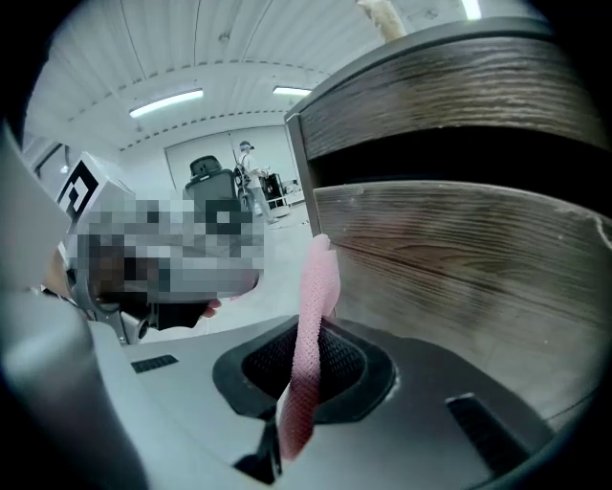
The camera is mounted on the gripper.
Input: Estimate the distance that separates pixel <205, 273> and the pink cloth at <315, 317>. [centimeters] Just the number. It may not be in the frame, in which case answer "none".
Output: 7.7
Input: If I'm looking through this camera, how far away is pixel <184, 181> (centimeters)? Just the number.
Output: 283.5
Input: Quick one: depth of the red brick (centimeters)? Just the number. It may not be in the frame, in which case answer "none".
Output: none
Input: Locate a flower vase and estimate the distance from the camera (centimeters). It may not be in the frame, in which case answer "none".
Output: none
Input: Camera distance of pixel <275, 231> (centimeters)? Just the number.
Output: 237.5
